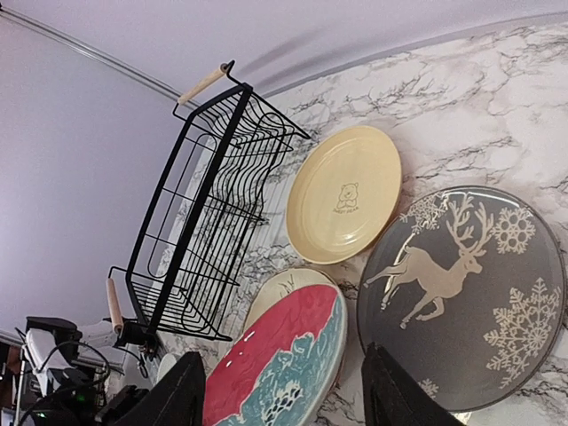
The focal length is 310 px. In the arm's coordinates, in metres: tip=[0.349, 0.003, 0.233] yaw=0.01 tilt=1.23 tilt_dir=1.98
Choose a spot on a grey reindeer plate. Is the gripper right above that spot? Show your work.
Grey reindeer plate: pixel (462, 292)
Spot straight below the gripper: (461, 359)
Offset right in the image ≈ 0.013 m
Offset up in the image ≈ 0.062 m
Image right, in the arm's axes = (cos(yaw), sin(yaw)) = (cos(0.01), sin(0.01)) = (1.000, 0.010)
Image up, in the arm's axes = (-sin(yaw), cos(yaw)) = (-0.010, 1.000)
Move = offset right × image right + offset up × image up = 0.013 × (1.000, 0.010) + 0.062 × (-0.010, 1.000) = (0.012, 0.062) m
New position = tip + move = (0.349, 0.003) + (0.012, 0.062) = (0.361, 0.065) m
Distance to move = √(0.012² + 0.062²) = 0.063 m
Lined up (within 0.02 m)? 0.063 ≥ 0.02, so no
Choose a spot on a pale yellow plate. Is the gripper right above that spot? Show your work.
Pale yellow plate: pixel (290, 280)
Spot straight below the gripper: (461, 359)
Offset right in the image ≈ -0.209 m
Offset up in the image ≈ 0.145 m
Image right, in the arm's axes = (cos(yaw), sin(yaw)) = (cos(0.01), sin(0.01)) = (1.000, 0.010)
Image up, in the arm's axes = (-sin(yaw), cos(yaw)) = (-0.010, 1.000)
Move = offset right × image right + offset up × image up = -0.209 × (1.000, 0.010) + 0.145 × (-0.010, 1.000) = (-0.210, 0.143) m
New position = tip + move = (0.349, 0.003) + (-0.210, 0.143) = (0.139, 0.146) m
Distance to move = √((-0.210)² + 0.143²) = 0.254 m
Lined up (within 0.02 m)? 0.254 ≥ 0.02, so no
